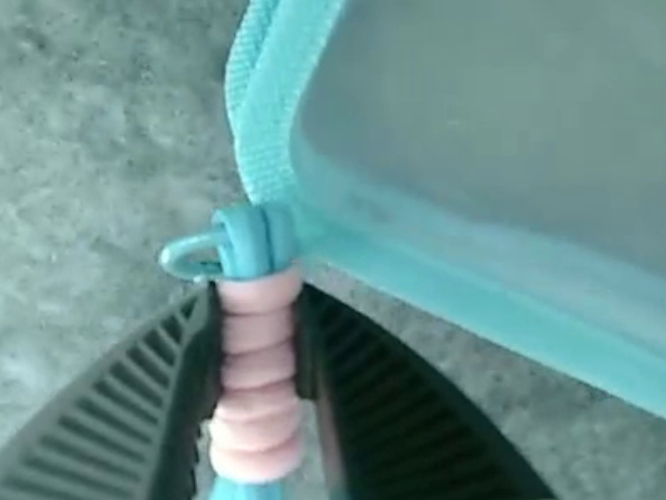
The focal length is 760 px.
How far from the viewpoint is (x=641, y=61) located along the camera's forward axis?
5.49 inches

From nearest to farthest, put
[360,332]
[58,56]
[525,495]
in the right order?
[525,495], [360,332], [58,56]

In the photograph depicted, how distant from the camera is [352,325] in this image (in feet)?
0.393

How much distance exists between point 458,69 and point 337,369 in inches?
2.47

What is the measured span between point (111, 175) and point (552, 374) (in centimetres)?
10.7

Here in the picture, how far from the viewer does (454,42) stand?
13.7 centimetres

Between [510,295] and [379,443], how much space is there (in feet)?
0.247

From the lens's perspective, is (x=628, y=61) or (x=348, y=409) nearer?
(x=348, y=409)

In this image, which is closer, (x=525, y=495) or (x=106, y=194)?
(x=525, y=495)

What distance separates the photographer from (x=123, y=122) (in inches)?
5.98

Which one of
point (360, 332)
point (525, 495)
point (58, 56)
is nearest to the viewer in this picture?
point (525, 495)

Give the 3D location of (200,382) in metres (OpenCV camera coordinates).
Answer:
(-0.019, 0.019, 0.112)

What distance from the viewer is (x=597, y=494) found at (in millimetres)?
190

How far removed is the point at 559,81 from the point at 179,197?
0.079 meters

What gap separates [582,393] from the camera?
17.8cm

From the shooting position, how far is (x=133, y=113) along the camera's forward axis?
0.151m

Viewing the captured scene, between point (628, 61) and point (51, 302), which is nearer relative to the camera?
point (628, 61)

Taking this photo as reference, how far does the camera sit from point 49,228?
16.3cm

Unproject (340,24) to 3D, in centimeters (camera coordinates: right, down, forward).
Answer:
(0.1, -4.1, 13.6)

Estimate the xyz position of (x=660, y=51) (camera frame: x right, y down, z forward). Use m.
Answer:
(0.059, -0.036, 0.138)

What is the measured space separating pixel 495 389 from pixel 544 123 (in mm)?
65

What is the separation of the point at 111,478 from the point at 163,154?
0.267 feet

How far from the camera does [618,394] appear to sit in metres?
0.165
